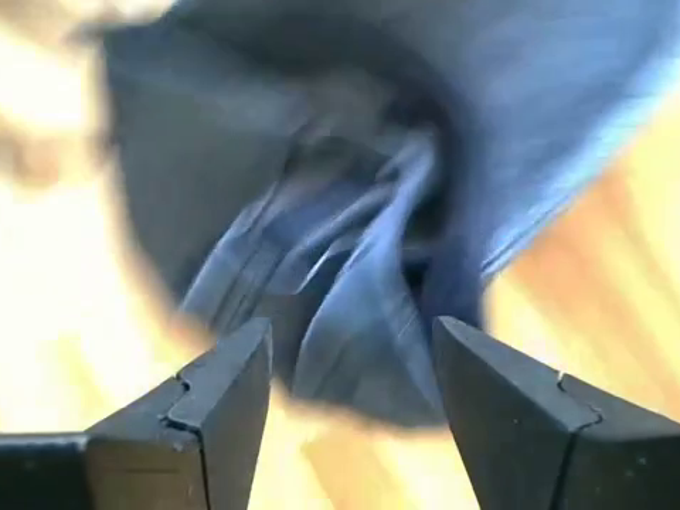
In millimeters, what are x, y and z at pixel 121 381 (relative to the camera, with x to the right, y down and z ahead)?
(-121, 70, 245)

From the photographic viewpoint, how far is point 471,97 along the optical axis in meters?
0.197

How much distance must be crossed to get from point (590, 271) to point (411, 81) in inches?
4.33

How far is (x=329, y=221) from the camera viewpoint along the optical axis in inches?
8.23

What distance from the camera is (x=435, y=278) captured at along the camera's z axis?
200 mm

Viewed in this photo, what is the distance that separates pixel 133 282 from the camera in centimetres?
24.0

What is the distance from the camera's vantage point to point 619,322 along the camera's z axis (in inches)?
7.56

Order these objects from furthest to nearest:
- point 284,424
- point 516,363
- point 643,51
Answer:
point 284,424 → point 643,51 → point 516,363

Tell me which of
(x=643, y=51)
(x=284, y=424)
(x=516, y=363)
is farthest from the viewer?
(x=284, y=424)

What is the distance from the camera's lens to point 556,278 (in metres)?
0.196

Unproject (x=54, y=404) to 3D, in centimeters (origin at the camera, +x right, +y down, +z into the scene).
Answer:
(-16.6, 8.7, 25.6)

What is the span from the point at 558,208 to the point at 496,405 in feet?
0.456

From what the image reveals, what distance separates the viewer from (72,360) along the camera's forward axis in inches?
9.90

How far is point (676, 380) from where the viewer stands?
189 millimetres

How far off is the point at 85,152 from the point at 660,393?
0.967 feet

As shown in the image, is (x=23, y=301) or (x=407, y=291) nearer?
(x=407, y=291)

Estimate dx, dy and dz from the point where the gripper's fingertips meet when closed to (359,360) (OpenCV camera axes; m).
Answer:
(0.004, 0.028, 0.095)

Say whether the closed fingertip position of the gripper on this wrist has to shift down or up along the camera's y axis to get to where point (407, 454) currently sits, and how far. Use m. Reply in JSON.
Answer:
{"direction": "down", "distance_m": 0.073}

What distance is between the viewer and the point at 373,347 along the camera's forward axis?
202 millimetres

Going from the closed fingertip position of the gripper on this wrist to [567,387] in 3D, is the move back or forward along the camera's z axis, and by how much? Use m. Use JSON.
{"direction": "back", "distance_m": 0.039}

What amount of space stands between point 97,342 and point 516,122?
0.238 m

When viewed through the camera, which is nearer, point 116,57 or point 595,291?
point 595,291

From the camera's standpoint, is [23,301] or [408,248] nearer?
[408,248]

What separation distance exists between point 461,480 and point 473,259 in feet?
0.332

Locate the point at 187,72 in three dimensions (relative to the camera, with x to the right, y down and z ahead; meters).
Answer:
(-0.076, -0.091, 0.225)

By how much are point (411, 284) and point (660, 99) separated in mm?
120

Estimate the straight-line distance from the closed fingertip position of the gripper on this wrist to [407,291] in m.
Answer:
0.096
